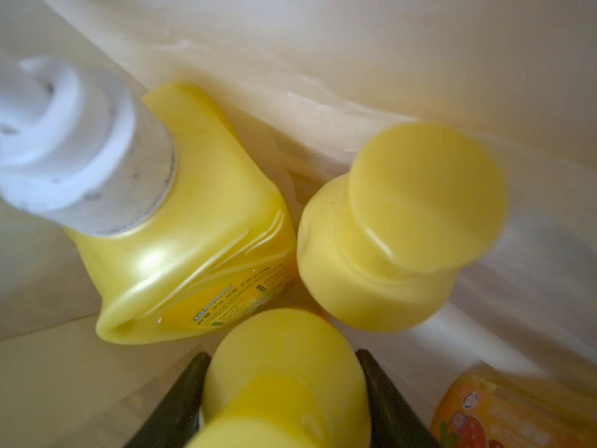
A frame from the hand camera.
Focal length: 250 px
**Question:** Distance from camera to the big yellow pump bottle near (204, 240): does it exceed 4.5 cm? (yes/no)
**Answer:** Yes

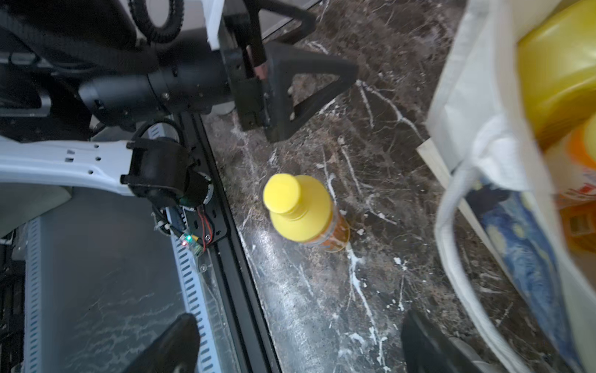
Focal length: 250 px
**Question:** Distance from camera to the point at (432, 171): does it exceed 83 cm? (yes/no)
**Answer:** No

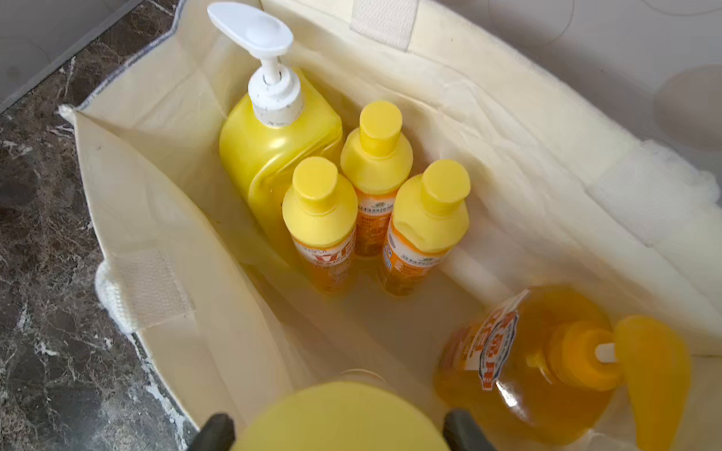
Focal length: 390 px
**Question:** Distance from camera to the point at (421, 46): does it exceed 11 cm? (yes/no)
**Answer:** Yes

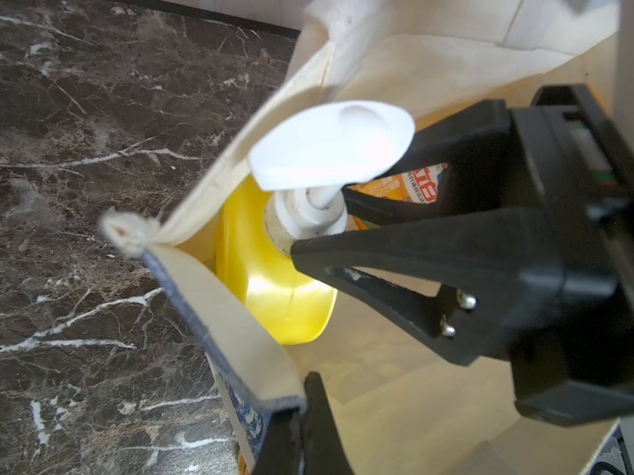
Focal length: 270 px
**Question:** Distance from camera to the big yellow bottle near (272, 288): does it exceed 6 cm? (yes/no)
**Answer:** Yes

